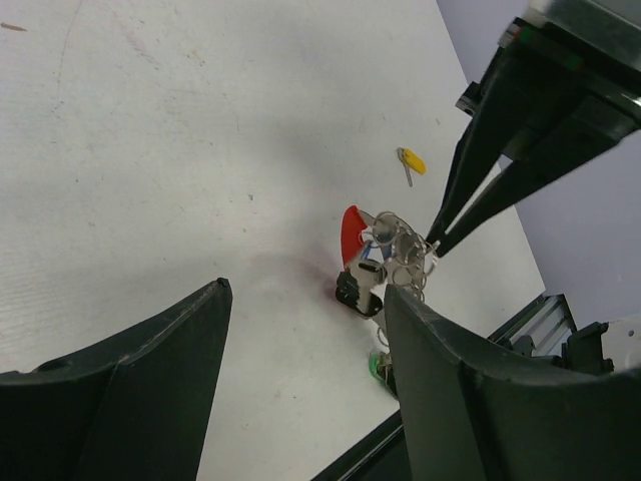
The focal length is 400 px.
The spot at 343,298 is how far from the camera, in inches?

~13.6 in

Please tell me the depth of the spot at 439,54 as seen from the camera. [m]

~0.685 m

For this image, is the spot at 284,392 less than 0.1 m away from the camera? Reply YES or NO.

NO

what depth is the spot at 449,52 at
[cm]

~72.1 cm

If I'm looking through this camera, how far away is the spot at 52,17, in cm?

~25.9 cm

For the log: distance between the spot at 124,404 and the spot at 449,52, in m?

~0.804 m

